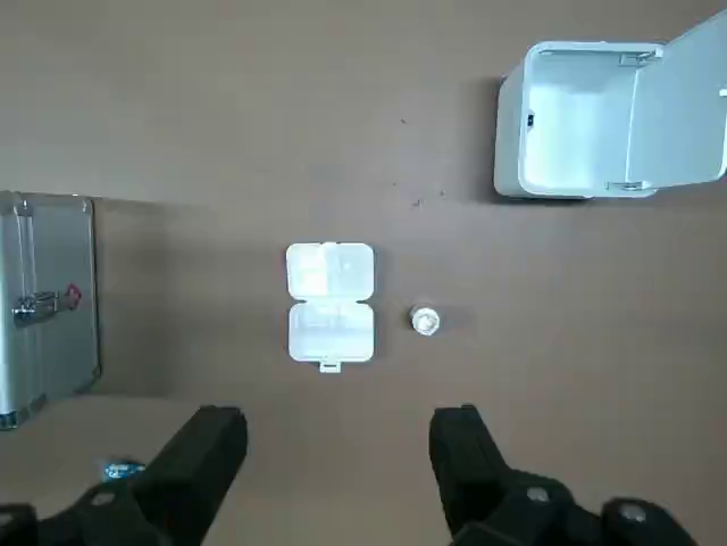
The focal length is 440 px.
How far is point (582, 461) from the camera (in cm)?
61.2
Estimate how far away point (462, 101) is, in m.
0.55
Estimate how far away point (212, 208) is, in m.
0.57
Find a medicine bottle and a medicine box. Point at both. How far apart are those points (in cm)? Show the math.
Medicine bottle: pixel (425, 321), depth ≈ 53.9 cm
Medicine box: pixel (331, 303), depth ≈ 57.3 cm
Offset in the image plane ≈ 12.0 cm
Depth offset = 57.3 - 53.9 = 3.4 cm
Total distance = sqrt(offset in the image plane^2 + depth offset^2) = sqrt(12.0^2 + 3.4^2) = 12.5 cm
